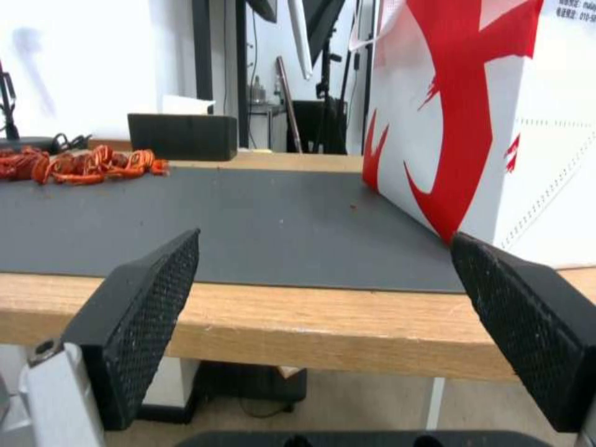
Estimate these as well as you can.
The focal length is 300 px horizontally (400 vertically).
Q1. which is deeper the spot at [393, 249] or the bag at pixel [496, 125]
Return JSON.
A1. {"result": "spot at [393, 249]"}

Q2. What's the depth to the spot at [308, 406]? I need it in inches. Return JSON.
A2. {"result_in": 47.5}

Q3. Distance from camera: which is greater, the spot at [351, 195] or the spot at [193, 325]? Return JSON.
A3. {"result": "spot at [351, 195]"}

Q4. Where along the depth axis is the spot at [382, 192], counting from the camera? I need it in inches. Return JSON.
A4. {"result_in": 17.2}

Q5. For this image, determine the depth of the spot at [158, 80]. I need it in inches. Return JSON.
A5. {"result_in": 32.7}

